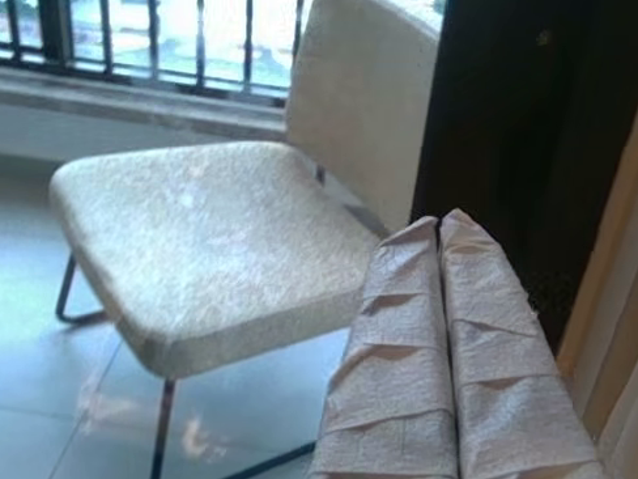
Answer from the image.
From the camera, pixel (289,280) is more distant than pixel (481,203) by 0.86 m.
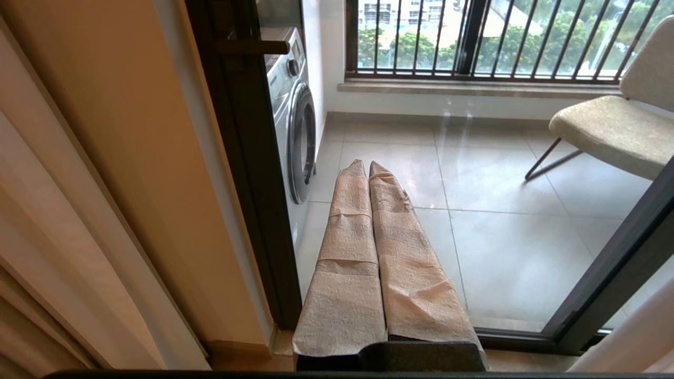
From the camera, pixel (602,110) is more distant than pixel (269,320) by 0.47 m.
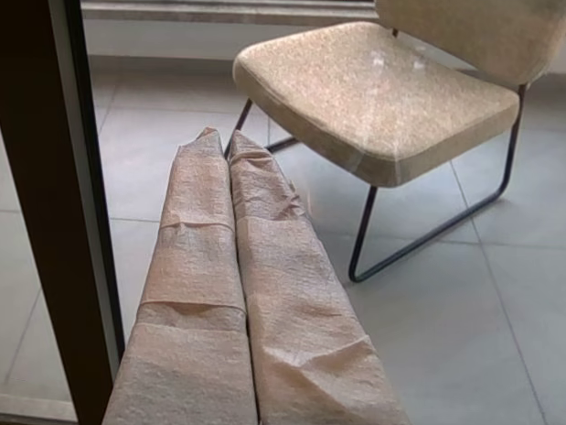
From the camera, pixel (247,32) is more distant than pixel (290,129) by 0.53 m.
